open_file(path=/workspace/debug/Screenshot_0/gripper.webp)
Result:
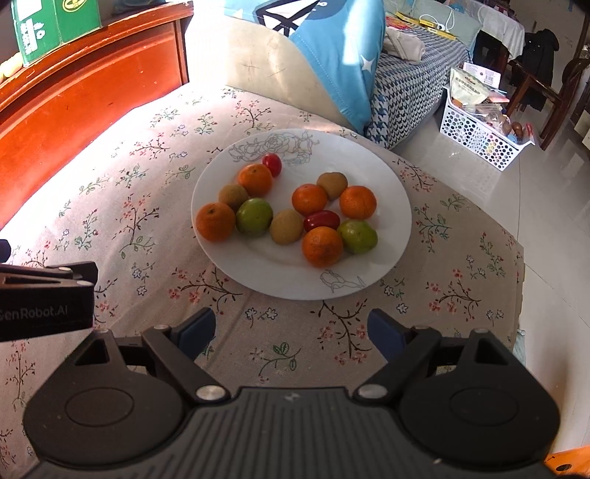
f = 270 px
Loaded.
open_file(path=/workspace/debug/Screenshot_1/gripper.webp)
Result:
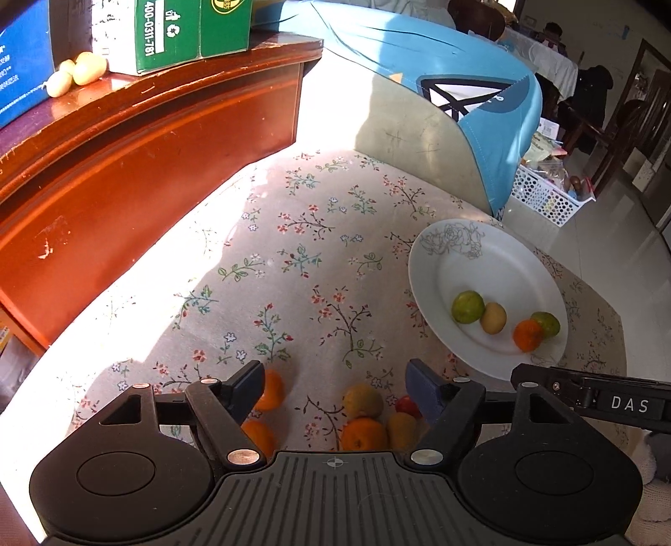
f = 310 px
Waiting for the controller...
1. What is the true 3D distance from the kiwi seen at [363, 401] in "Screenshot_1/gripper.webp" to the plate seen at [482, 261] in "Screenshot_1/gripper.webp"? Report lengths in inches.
Approx. 8.9 inches.
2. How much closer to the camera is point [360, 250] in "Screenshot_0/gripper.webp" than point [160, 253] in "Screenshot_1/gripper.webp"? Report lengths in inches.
2.8 inches.
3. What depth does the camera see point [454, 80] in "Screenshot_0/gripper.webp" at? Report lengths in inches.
Approx. 30.7 inches.
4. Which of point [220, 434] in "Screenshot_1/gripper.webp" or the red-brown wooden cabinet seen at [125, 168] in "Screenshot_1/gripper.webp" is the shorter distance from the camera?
Point [220, 434] in "Screenshot_1/gripper.webp".
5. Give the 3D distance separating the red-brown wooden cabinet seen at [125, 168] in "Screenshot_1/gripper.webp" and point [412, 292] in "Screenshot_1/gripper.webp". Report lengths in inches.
Approx. 11.2 inches.
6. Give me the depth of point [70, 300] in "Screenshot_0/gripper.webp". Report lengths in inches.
Approx. 3.1 inches.
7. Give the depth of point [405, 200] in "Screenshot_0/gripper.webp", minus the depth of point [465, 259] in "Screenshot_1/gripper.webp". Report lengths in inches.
-3.2 inches.
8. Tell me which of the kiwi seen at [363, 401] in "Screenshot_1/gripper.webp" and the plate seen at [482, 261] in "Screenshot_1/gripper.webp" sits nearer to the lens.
The kiwi.
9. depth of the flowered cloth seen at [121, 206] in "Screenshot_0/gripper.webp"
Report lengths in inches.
Approx. 10.0 inches.
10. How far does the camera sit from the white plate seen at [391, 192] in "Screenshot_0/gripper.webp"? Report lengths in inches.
Approx. 10.2 inches.
